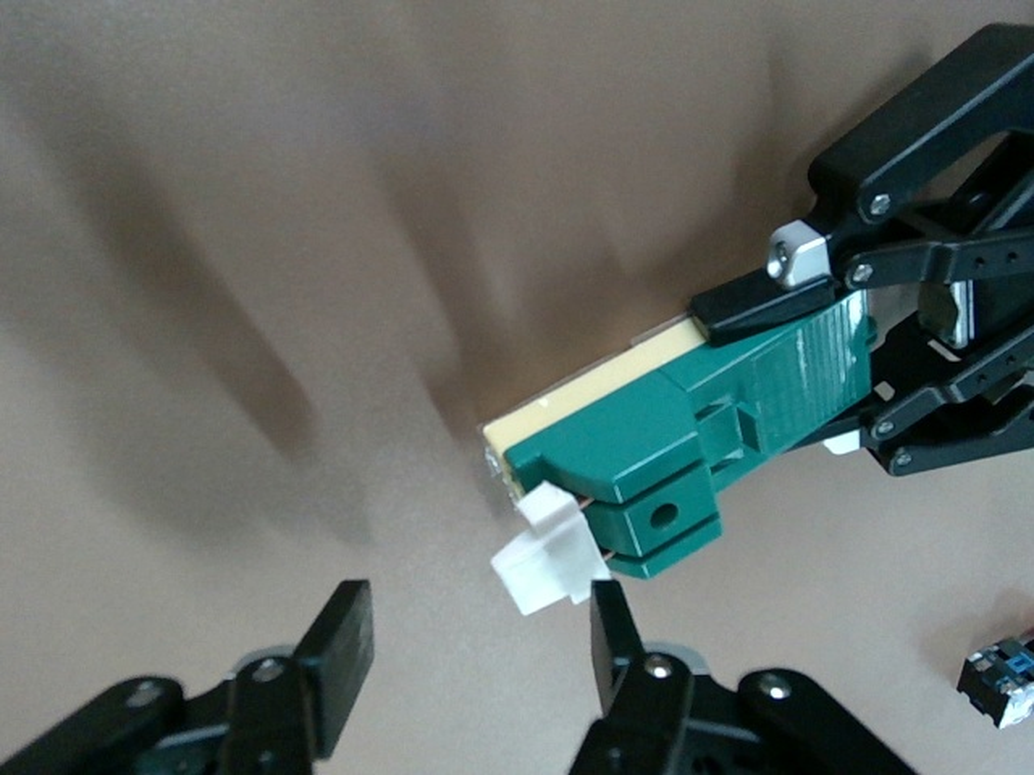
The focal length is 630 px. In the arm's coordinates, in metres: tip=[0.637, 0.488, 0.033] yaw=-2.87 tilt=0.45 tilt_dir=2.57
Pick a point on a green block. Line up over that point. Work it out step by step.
Green block: at (651, 451)
Going straight down, the gripper lands at: (443, 521)
Offset right in the image ≈ 0.048 m
Offset up in the image ≈ 0.041 m
Image right, in the arm's axes = (cos(yaw), sin(yaw)) = (cos(-2.87), sin(-2.87)) = (-0.963, -0.268)
Image up, in the arm's axes = (-sin(yaw), cos(yaw)) = (0.268, -0.963)
Move = offset right × image right + offset up × image up = 0.048 × (-0.963, -0.268) + 0.041 × (0.268, -0.963) = (-0.035, -0.052) m
Target = tip + move = (0.637, 0.488) + (-0.035, -0.052) = (0.602, 0.436) m
Length of the move = √((-0.035)² + (-0.052)²) = 0.063 m
Already lined up (within 0.02 m)? 0.063 ≥ 0.02, so no
